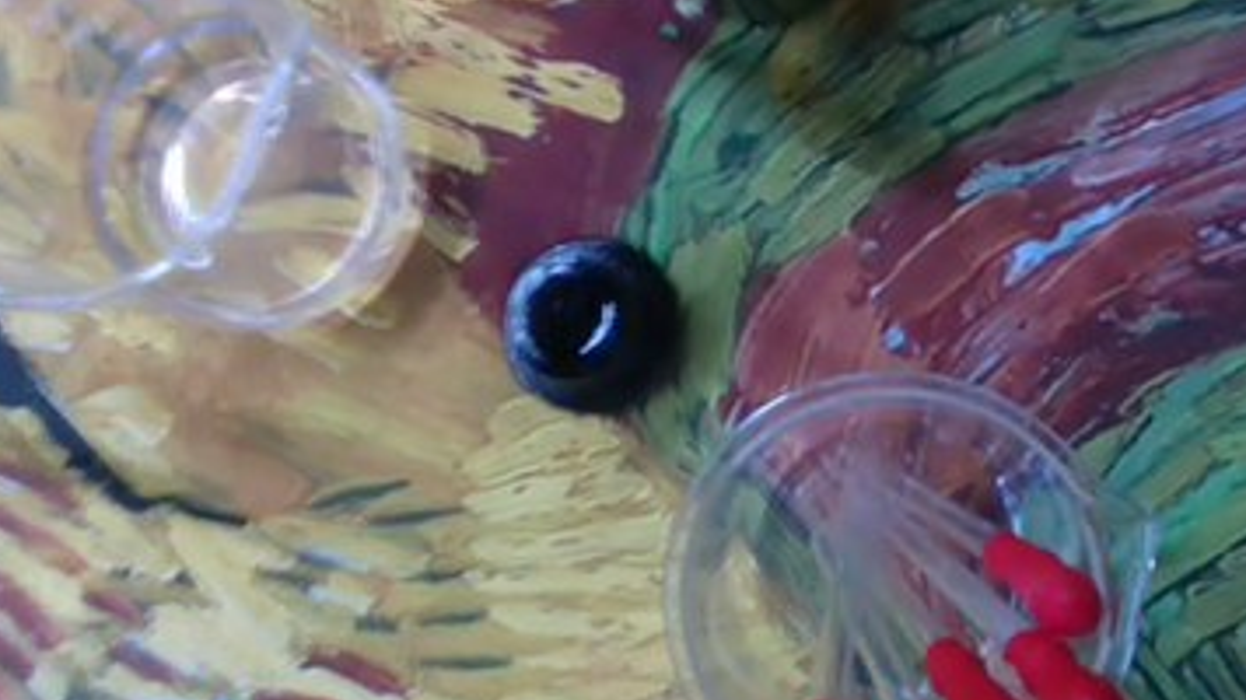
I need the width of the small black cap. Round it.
0.04 meters

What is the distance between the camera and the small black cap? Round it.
0.38 meters

